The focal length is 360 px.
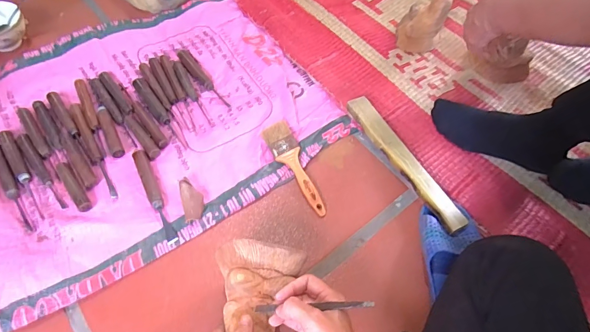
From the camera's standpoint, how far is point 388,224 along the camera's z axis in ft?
1.88

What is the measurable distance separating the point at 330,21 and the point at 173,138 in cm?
43.2

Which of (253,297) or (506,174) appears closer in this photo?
(253,297)

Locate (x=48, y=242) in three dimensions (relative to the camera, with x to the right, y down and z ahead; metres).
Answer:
(-0.362, 0.112, 0.533)

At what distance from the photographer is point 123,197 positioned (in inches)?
22.58

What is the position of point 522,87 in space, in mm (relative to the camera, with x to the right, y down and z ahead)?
(462, -159, 738)

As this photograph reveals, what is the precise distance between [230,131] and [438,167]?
0.37 metres

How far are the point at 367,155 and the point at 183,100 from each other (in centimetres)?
35.0

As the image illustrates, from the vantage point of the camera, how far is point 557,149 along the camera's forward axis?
1.923 ft

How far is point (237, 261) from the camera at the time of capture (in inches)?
16.98

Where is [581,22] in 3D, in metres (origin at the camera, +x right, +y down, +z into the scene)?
(0.298, -0.150, 0.378)

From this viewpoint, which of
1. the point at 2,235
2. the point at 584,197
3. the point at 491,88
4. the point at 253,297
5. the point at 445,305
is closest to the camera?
the point at 445,305

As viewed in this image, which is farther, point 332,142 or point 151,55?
point 151,55

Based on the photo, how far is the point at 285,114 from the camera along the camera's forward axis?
2.157ft

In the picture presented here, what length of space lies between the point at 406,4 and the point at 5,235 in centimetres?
88.6

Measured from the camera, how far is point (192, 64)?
71.6 cm

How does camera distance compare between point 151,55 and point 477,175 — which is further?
point 151,55

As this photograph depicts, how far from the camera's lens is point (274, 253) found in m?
0.45

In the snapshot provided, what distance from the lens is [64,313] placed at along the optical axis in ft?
1.58

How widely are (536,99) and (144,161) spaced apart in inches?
29.49

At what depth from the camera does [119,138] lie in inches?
24.37

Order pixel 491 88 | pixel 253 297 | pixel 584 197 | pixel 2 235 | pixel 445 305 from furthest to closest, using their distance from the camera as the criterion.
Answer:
pixel 491 88 → pixel 584 197 → pixel 2 235 → pixel 253 297 → pixel 445 305

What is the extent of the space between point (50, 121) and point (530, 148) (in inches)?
32.62
